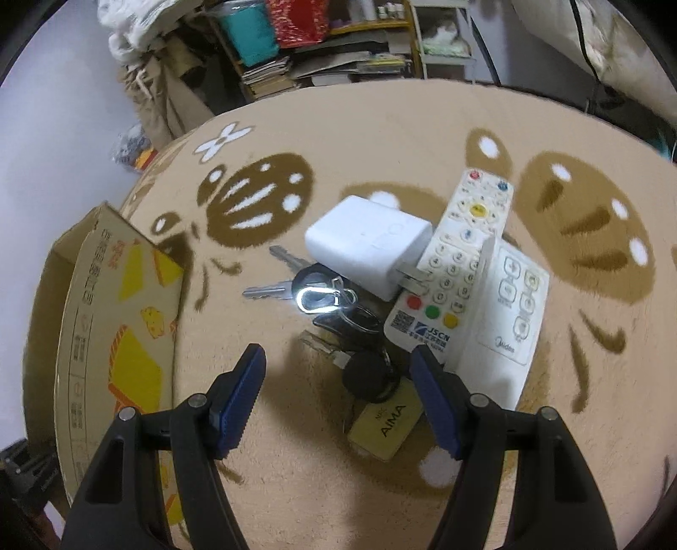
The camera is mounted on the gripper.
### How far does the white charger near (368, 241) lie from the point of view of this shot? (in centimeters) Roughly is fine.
approximately 14 cm

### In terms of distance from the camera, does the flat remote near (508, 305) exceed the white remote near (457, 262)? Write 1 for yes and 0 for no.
0

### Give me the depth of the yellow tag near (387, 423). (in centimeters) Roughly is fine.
approximately 13 cm

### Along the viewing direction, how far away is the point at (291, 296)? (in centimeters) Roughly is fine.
approximately 17 cm

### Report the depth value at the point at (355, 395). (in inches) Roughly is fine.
approximately 5 in

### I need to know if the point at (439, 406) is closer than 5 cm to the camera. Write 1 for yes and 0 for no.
0

